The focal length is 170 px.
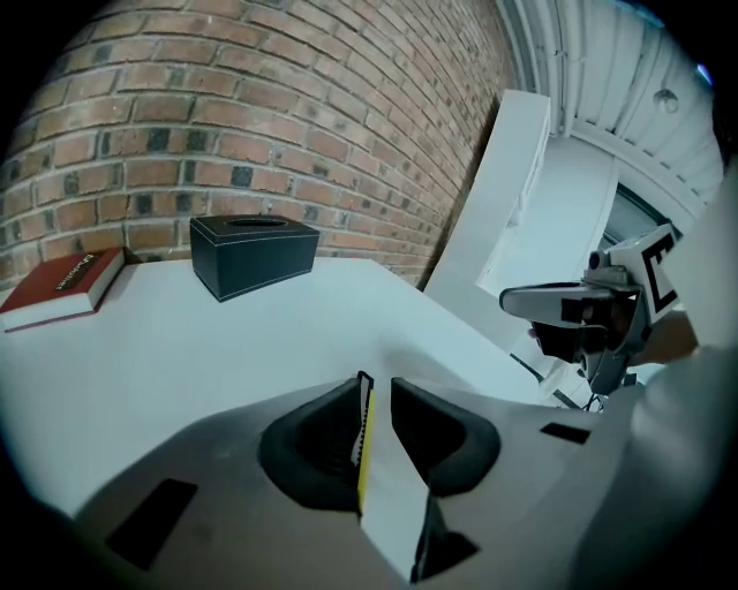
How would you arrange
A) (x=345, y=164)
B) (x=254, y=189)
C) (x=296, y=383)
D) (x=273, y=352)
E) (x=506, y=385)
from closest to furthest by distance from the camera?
(x=296, y=383) < (x=273, y=352) < (x=506, y=385) < (x=254, y=189) < (x=345, y=164)

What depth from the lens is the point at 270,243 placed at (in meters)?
0.24

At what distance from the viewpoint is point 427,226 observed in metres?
0.79

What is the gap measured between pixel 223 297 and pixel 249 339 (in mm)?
86

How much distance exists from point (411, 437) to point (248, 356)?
174 millimetres

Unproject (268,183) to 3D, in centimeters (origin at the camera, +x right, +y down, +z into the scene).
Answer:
(-21.7, -23.4, 29.9)

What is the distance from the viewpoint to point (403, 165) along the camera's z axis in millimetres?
495

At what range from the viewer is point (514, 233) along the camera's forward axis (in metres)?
1.23

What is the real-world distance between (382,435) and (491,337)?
87.3 cm

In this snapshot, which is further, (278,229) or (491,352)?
(491,352)

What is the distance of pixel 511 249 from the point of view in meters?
1.27

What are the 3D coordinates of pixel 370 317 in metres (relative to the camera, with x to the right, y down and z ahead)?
(-0.001, 0.040, 0.301)

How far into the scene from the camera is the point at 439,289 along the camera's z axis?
3.094 ft

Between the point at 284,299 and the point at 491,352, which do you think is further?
the point at 491,352

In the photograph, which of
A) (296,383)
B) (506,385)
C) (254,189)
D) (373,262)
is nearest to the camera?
(296,383)

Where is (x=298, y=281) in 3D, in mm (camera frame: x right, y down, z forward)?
(-142, -25, 322)

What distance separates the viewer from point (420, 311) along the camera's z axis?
379 millimetres

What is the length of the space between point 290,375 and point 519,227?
1862mm

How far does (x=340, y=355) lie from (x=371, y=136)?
53.2 centimetres

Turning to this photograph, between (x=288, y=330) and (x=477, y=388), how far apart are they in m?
0.28

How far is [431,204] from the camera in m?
0.72

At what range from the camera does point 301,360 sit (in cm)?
18.4

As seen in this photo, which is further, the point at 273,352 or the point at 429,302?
the point at 429,302
